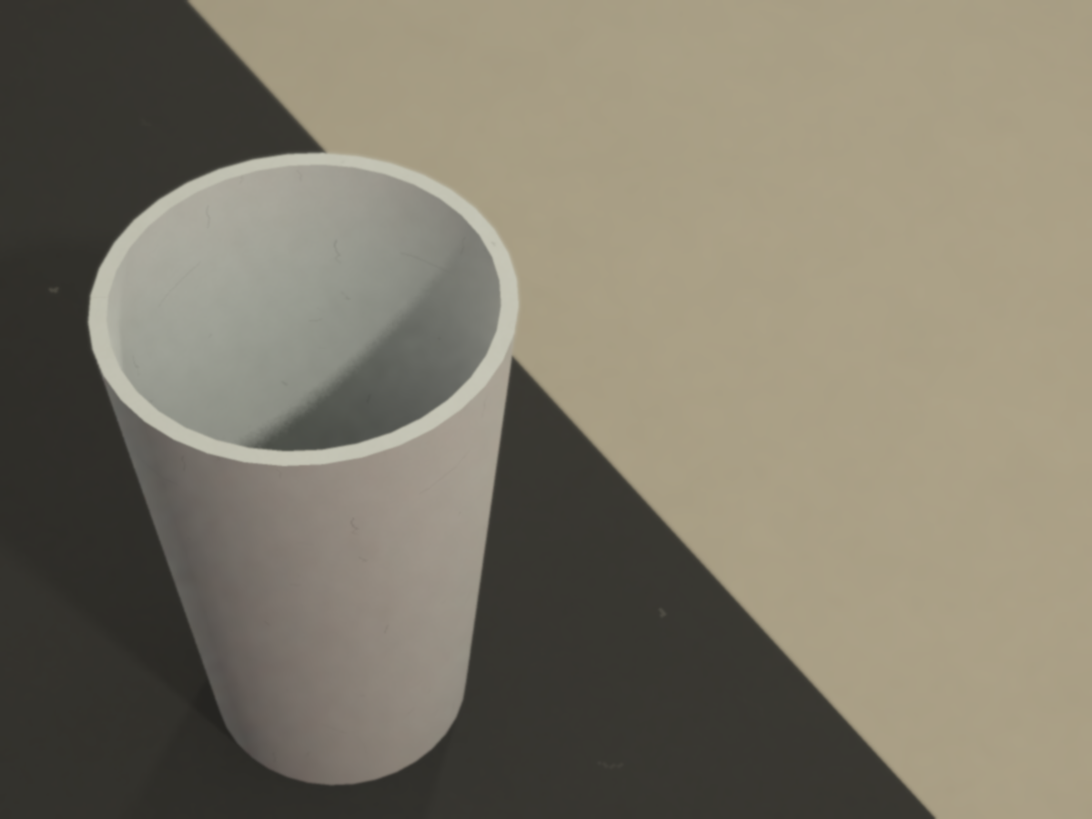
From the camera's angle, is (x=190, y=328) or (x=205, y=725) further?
(x=205, y=725)

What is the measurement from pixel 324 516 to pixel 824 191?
116.5 centimetres

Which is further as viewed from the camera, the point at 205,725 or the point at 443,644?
the point at 205,725

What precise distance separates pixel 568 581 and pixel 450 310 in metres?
0.092

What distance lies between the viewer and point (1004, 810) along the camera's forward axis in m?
1.242

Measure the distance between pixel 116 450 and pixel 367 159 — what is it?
0.131 metres

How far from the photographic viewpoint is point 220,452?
39.1 centimetres

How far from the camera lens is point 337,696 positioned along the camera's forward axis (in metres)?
0.453

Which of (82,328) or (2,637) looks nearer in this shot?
(2,637)

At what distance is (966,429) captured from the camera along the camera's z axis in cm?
140.9

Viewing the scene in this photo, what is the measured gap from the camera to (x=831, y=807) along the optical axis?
18.87 inches

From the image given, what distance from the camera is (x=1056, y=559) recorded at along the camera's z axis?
1.348 meters

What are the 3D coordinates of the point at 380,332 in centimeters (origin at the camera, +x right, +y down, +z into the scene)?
(-3.1, -1.5, 46.0)

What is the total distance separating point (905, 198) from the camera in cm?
153.3

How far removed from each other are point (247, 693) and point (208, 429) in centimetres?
5.1

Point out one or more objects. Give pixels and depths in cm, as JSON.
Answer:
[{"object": "cup", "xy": [317, 360], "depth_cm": 46.7}]

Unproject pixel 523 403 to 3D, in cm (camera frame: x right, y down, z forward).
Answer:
(-0.5, -0.1, 54.8)

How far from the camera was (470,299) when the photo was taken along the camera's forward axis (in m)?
0.436
